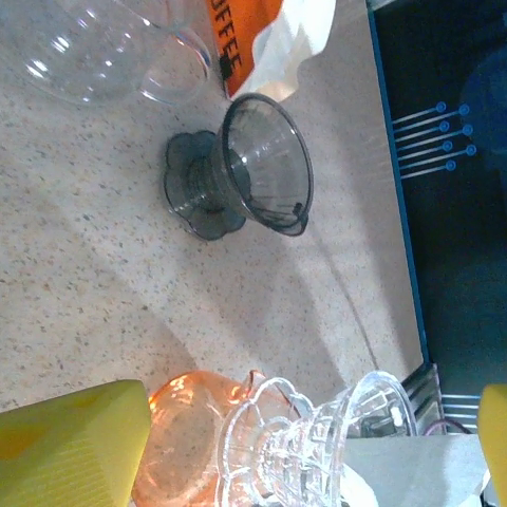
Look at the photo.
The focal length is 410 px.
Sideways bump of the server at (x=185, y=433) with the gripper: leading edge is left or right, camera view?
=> left
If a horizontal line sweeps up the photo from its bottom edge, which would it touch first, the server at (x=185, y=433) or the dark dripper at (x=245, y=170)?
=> the server
